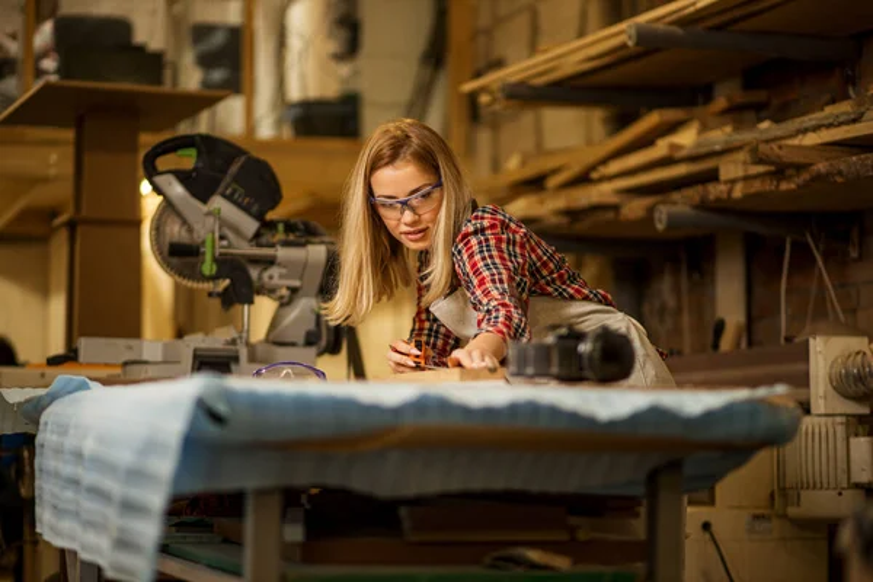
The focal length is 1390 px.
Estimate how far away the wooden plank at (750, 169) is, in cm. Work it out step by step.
Opposite edges: (718, 174), (775, 167)
Actual size ≈ 16.2 cm
Apparent size = √((775 - 718)² + (174 - 167)²) = 57 px
Distance from the camera = focal length × actual size / apparent size = 1390 × 16.2 / 57 = 395.1 cm
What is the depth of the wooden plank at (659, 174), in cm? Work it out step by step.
Opposite edges: (602, 188), (719, 163)
Actual size ≈ 37.8 cm
Apparent size = √((719 - 602)² + (188 - 163)²) = 120 px
Distance from the camera = focal length × actual size / apparent size = 1390 × 37.8 / 120 = 437.8 cm
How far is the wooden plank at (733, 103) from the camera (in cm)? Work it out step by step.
Opposite edges: (705, 106), (769, 96)
Actual size ≈ 21.1 cm
Apparent size = √((769 - 705)² + (106 - 96)²) = 65 px
Distance from the camera = focal length × actual size / apparent size = 1390 × 21.1 / 65 = 451.2 cm
